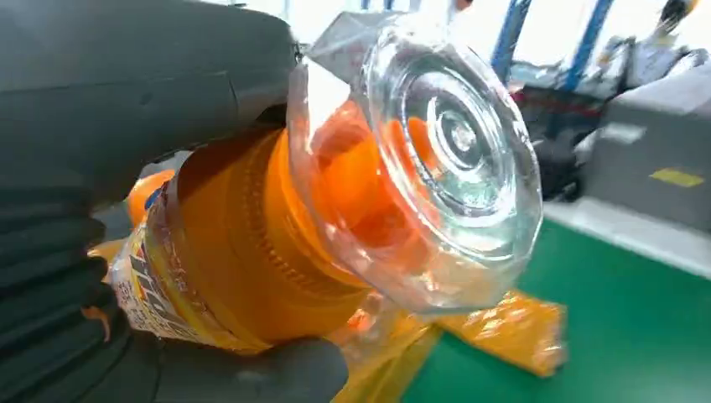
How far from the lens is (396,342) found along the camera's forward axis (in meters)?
0.336
